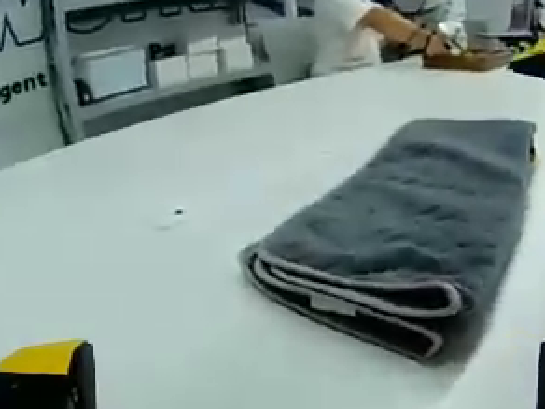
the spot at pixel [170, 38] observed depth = 2.627 metres
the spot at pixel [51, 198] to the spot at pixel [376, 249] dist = 0.484 metres
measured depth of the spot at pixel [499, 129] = 0.397 metres
